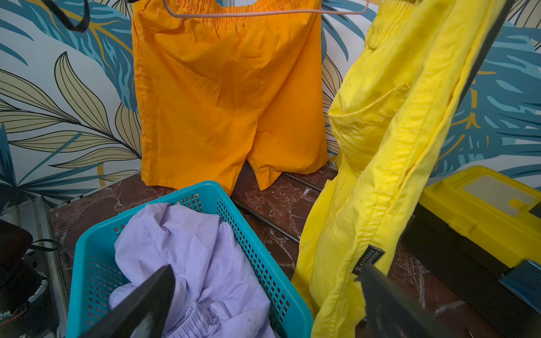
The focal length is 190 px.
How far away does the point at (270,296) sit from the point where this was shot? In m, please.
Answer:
Roughly 0.310 meters
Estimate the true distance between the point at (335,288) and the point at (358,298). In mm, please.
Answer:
Roughly 36 millimeters
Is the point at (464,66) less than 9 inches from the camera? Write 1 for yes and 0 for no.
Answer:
1
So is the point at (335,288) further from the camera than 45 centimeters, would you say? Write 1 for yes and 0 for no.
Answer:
0
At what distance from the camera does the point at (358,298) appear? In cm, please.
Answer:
Roughly 19.5 centimeters
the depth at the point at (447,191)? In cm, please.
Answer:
Roughly 34.2 centimeters
